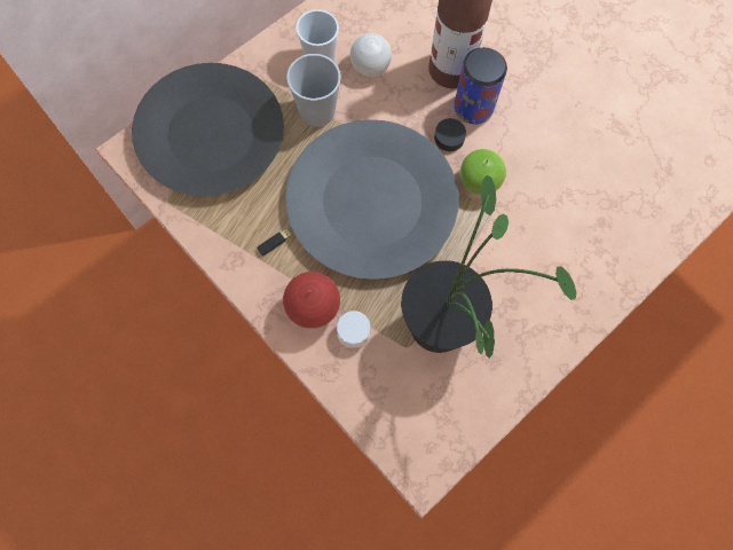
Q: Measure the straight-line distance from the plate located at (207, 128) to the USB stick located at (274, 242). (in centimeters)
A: approx 22 cm
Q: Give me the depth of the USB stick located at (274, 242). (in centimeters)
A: The camera is 114 cm from the USB stick located at (274, 242).
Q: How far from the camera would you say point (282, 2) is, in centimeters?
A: Close to 171 cm.
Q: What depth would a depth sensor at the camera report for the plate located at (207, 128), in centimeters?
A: It's roughly 121 cm from the lens.
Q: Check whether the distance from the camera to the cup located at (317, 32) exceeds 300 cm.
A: nope
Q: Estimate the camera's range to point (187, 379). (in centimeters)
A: That's 190 cm.
